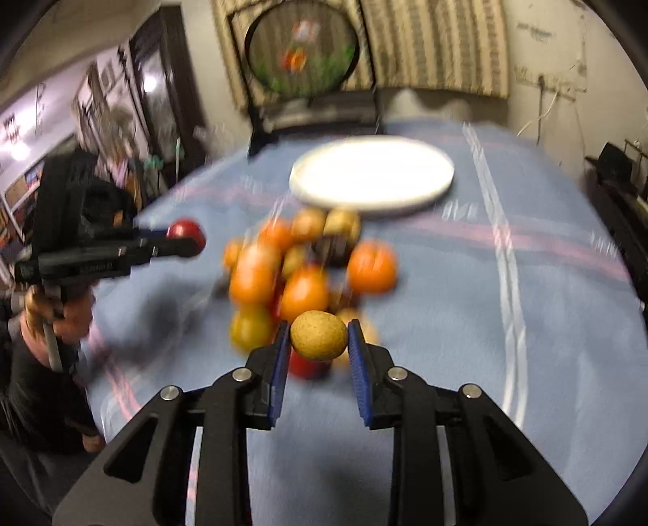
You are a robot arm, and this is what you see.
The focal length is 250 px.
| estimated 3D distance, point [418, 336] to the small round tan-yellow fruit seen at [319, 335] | 111 mm |
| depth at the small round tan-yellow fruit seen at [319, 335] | 109 mm |
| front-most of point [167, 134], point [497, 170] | Point [497, 170] |
